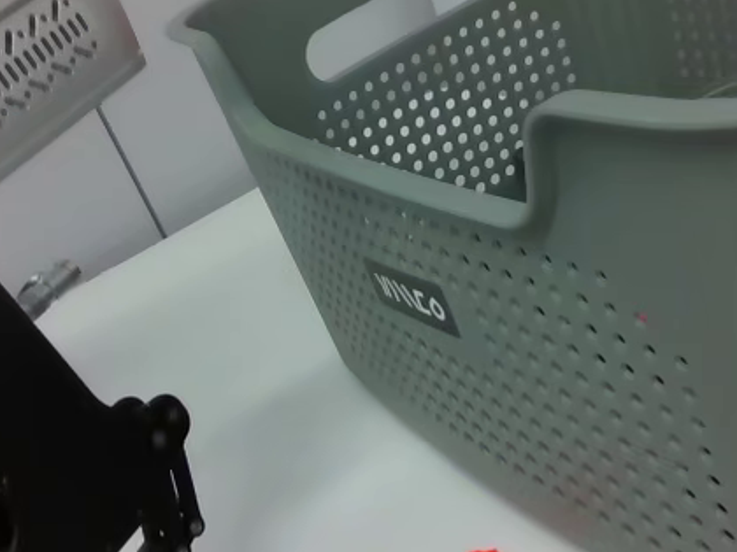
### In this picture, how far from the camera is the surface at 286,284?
About 25.4 in.

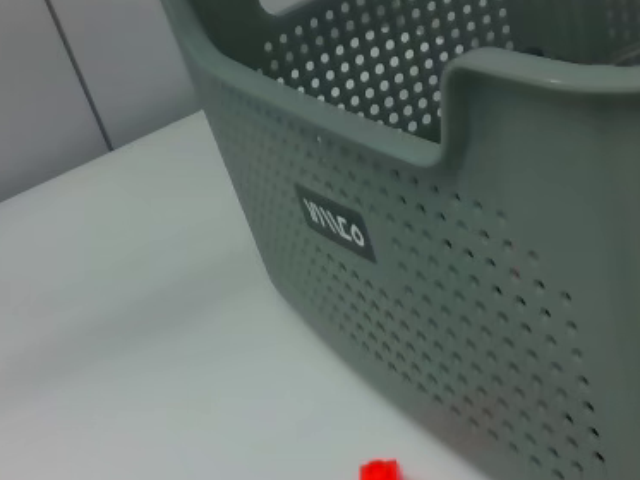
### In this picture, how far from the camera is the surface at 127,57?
About 32.1 in.

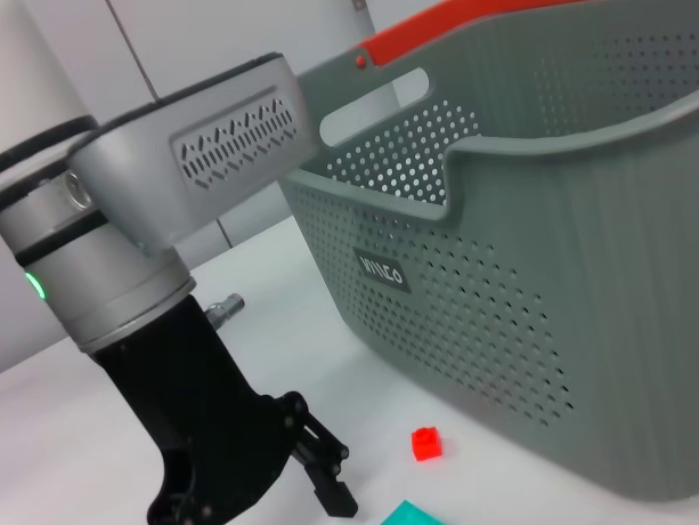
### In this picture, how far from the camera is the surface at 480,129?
About 23.7 in.

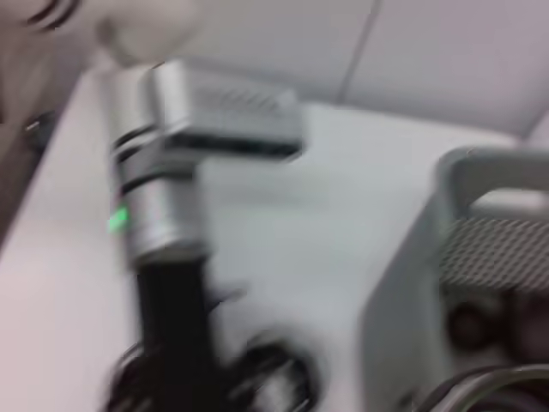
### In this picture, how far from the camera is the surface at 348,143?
About 25.1 in.

